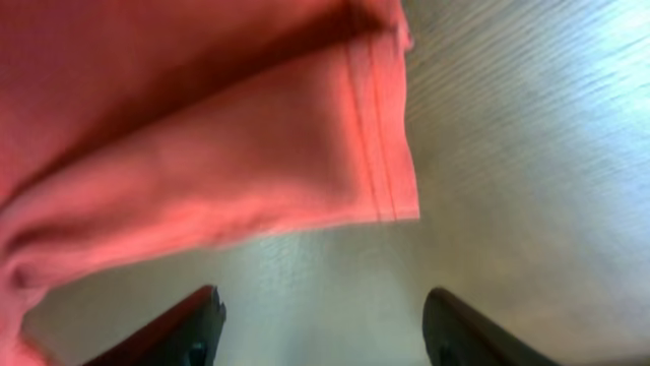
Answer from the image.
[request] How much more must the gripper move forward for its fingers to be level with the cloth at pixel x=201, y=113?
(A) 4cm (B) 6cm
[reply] B
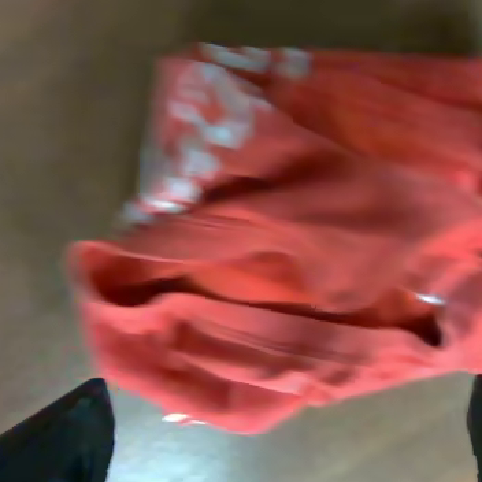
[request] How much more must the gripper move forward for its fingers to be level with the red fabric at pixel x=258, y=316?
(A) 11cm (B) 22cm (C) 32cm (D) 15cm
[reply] A
